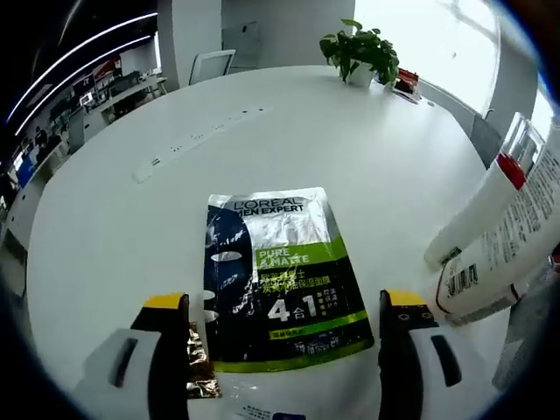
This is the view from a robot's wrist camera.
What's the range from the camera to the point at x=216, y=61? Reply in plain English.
From the lens, the point at x=216, y=61 is about 745 millimeters away.
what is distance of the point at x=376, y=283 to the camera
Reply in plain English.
The point at x=376, y=283 sits 132 millimeters from the camera.
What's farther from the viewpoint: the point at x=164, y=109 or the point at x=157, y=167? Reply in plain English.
Of the point at x=164, y=109 and the point at x=157, y=167, the one farther from the camera is the point at x=164, y=109.
